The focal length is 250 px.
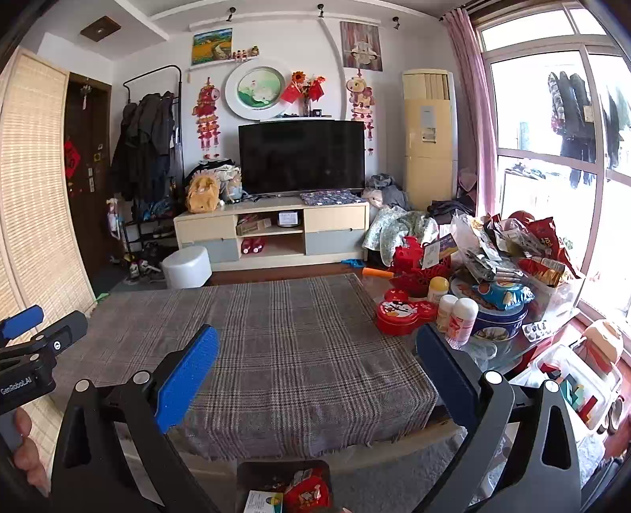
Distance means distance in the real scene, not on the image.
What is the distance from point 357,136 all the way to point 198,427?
2.182 meters

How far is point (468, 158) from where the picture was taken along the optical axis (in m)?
1.695

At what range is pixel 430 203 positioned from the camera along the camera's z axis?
1.854 meters

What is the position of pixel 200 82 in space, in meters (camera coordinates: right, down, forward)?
(-1.063, -1.617, 1.656)

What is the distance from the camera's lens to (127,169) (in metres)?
1.532

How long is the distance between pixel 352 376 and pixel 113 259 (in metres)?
2.708

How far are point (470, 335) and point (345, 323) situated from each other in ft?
1.042

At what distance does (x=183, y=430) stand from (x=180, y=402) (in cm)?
37.3

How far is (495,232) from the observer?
576 millimetres

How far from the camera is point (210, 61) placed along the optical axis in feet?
5.124

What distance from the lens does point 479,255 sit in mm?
539

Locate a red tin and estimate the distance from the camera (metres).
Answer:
(399, 315), 0.526 metres

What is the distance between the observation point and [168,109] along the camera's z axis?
1.479 meters

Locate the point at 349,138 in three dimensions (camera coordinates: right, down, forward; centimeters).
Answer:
(29.2, -101.7, 193.4)

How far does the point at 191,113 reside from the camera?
1.763 metres

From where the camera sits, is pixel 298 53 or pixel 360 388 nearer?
pixel 360 388

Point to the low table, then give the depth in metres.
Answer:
(394, 435), 0.381 metres

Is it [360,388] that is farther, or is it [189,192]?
[189,192]

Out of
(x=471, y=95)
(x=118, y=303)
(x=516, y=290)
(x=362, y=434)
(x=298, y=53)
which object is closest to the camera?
(x=362, y=434)
